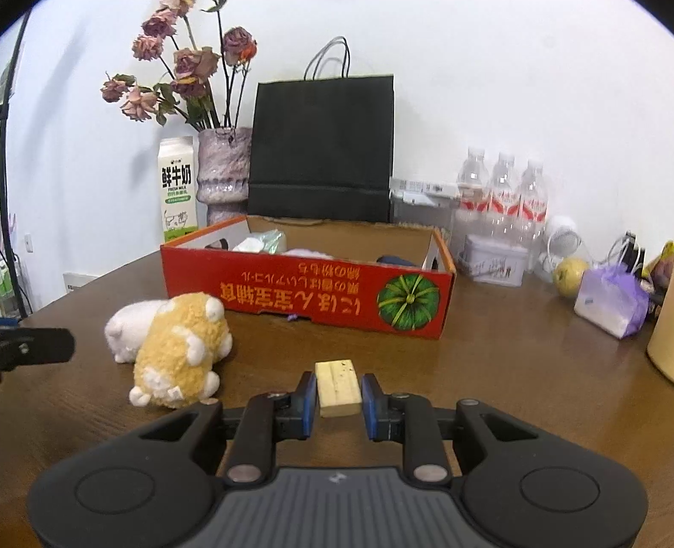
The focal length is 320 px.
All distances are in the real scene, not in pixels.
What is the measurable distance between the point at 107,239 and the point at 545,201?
3.899 ft

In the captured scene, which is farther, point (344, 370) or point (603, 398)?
point (603, 398)

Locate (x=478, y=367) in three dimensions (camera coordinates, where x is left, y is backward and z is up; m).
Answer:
(-0.128, -0.257, -0.082)

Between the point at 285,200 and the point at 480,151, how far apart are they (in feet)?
1.220

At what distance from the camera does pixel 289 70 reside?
1.897 feet

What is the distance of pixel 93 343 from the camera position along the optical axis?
0.256 meters

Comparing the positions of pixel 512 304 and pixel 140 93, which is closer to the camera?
pixel 512 304

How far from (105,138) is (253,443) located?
1.074 metres

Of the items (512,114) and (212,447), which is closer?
(212,447)

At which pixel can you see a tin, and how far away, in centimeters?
(494, 260), 47.3 centimeters

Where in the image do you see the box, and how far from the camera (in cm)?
(308, 288), 31.1 cm

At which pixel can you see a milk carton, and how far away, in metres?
(178, 190), 0.547 metres

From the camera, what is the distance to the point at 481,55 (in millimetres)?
481

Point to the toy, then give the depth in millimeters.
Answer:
(176, 352), 178 millimeters

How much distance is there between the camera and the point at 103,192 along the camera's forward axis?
0.784m

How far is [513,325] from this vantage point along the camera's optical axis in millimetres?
337

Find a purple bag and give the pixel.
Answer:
(611, 301)

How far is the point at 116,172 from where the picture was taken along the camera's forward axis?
2.464ft

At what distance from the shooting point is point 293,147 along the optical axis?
0.523 meters

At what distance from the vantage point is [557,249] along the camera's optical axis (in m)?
0.503

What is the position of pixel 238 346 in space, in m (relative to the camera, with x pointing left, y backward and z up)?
(0.091, -0.279, -0.065)

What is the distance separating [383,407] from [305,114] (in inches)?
20.52

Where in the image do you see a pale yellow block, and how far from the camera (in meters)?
(338, 388), 0.138 meters
